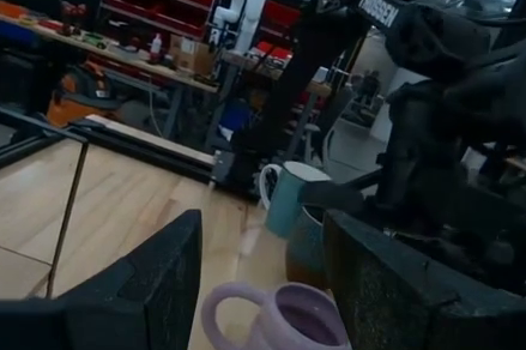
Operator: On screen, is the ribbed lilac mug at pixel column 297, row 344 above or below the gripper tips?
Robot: below
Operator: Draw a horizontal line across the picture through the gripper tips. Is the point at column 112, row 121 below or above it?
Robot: above
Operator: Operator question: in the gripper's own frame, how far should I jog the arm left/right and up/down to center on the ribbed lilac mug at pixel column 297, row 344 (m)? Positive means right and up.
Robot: +0.041, -0.186
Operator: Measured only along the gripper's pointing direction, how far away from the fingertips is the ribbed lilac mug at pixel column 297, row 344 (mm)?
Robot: 145
